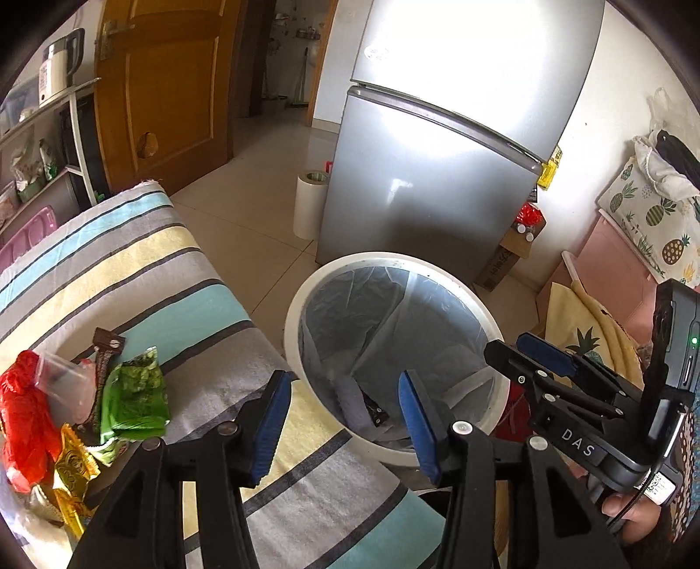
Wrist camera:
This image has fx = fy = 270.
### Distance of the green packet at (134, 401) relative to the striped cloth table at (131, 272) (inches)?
roughly 5.3 in

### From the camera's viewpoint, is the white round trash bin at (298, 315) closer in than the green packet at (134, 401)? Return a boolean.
false

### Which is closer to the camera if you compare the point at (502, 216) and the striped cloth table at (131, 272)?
The striped cloth table at (131, 272) is closest.

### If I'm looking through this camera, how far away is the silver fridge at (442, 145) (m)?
Close to 0.483 m.

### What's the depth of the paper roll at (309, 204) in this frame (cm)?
The camera is 90.3 cm from the paper roll at (309, 204).

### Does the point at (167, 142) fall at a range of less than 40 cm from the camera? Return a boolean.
false

